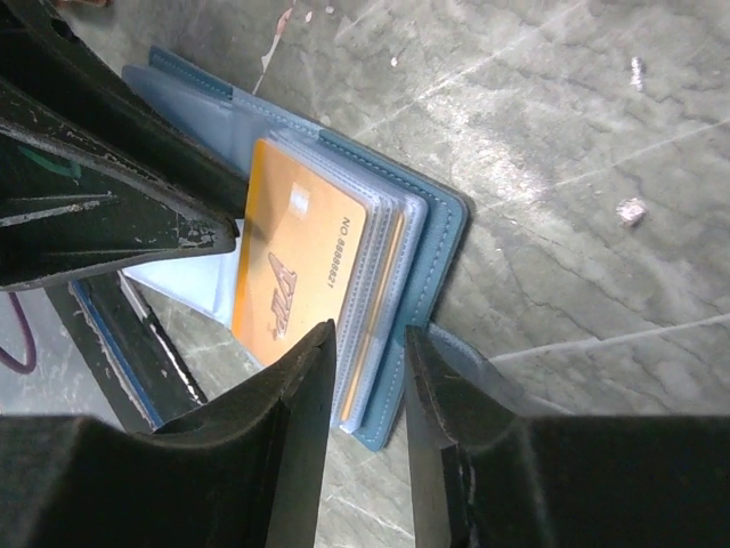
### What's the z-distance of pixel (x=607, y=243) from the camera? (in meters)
0.114m.

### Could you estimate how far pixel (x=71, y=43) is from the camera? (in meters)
0.165m.

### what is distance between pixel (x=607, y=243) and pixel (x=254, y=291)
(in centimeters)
12.4cm.

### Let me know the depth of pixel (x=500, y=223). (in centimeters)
13.0cm.

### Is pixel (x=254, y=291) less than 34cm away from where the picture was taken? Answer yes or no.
Yes.

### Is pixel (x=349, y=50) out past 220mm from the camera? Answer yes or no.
No.

